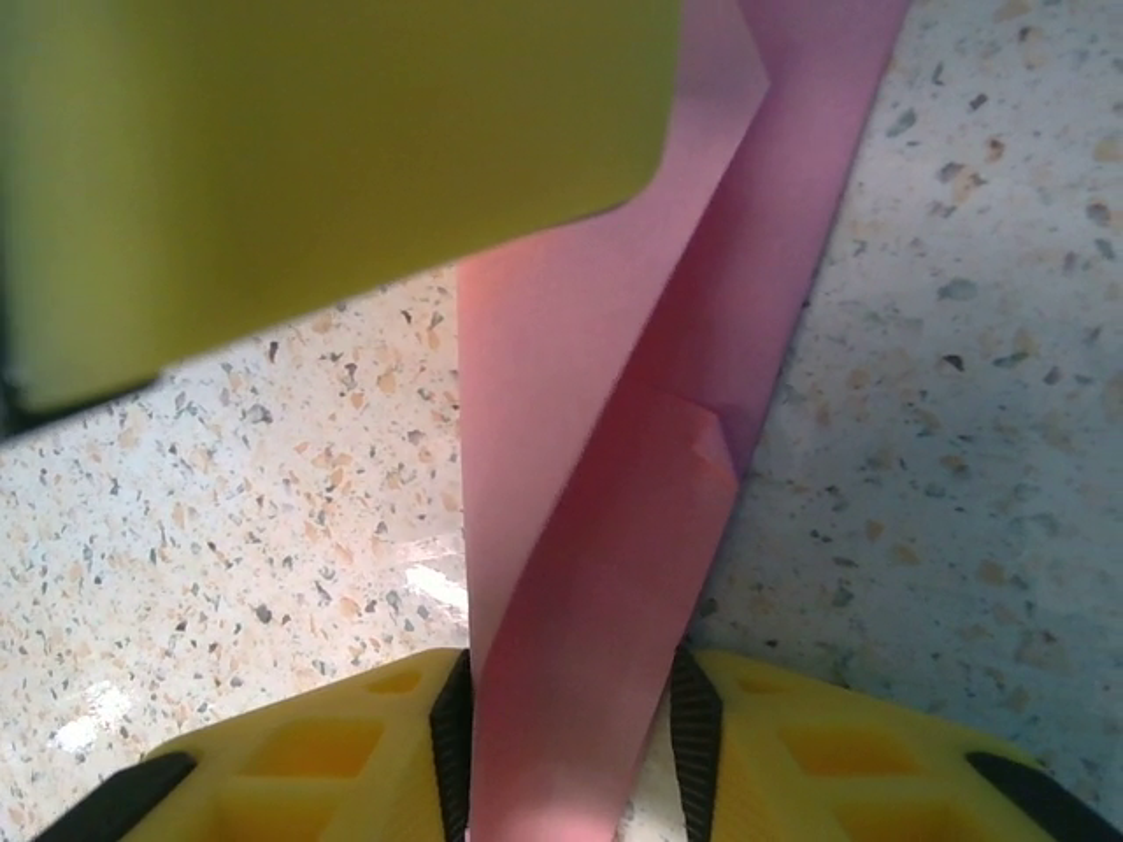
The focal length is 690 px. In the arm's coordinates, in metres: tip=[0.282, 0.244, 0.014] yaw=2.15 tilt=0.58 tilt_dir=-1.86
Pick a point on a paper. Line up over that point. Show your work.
Paper: at (625, 332)
Going straight down, the gripper lands at: (582, 675)
Offset right in the picture ≈ 0.007 m
Offset up in the picture ≈ 0.047 m
Picture right, in the arm's axes = (cos(yaw), sin(yaw)) = (cos(2.15), sin(2.15)) = (-0.547, 0.837)
Picture up, in the arm's axes = (-sin(yaw), cos(yaw)) = (-0.837, -0.547)
Move = offset right × picture right + offset up × picture up = 0.007 × (-0.547, 0.837) + 0.047 × (-0.837, -0.547) = (-0.043, -0.020) m
Target = tip + move = (0.282, 0.244) + (-0.043, -0.020) = (0.239, 0.224) m
Length of the move = √((-0.043)² + (-0.020)²) = 0.047 m
Lined up already (within 0.02 m)? 0.047 ≥ 0.02, so no
